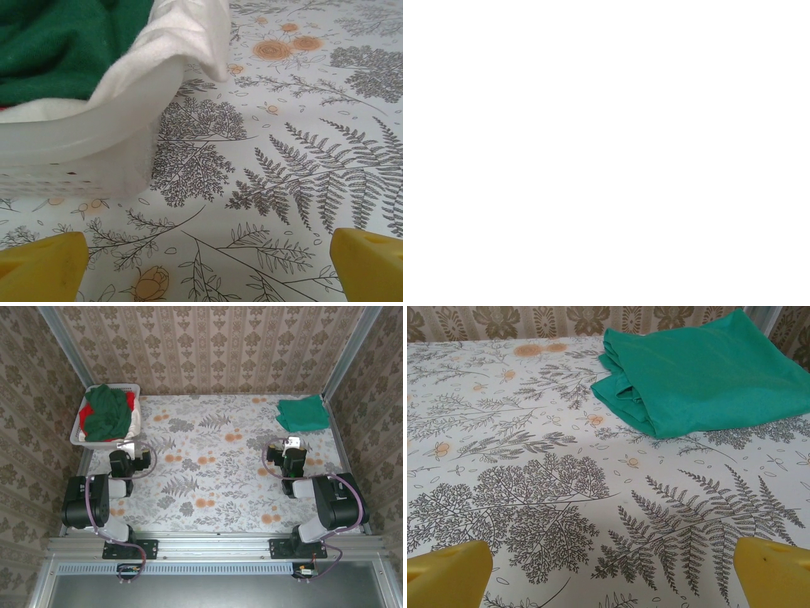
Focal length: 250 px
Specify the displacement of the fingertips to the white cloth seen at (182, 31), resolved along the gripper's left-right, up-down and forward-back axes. Left by 0.9 centimetres, up by 7.2 centimetres, forward by 2.0 centimetres
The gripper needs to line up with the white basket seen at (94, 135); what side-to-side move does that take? Left by 3.2 centimetres
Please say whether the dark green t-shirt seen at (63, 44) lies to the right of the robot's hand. No
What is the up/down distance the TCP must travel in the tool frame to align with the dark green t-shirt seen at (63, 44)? Up by 6.8 centimetres
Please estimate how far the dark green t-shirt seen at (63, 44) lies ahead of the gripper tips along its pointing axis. Around 3.7 centimetres
